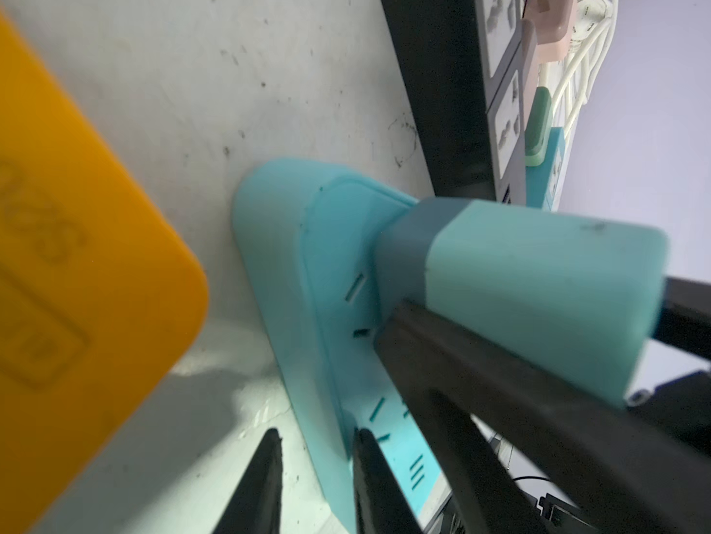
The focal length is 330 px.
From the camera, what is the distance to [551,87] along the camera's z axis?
354 millimetres

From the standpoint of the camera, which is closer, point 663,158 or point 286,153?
point 286,153

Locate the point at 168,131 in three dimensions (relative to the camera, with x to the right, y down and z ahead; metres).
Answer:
(-0.041, -0.028, 0.068)

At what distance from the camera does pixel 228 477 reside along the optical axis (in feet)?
0.330

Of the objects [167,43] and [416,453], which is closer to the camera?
[167,43]

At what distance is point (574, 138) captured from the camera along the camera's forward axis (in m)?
0.652

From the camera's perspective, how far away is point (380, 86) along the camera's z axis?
0.126 meters

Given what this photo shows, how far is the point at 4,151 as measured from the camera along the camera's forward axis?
0.029 metres

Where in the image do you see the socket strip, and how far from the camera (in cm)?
[283, 257], 7.1 cm

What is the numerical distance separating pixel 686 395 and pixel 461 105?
108 mm

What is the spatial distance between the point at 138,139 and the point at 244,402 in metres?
0.075

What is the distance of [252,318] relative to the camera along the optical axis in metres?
0.097

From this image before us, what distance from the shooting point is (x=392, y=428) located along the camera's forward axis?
111 mm

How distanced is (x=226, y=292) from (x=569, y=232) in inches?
3.09

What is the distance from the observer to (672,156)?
0.585m

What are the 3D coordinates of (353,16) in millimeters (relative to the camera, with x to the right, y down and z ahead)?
(-1, -77, 107)

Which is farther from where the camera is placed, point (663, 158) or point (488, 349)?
point (663, 158)

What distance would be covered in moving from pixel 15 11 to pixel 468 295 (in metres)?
0.087
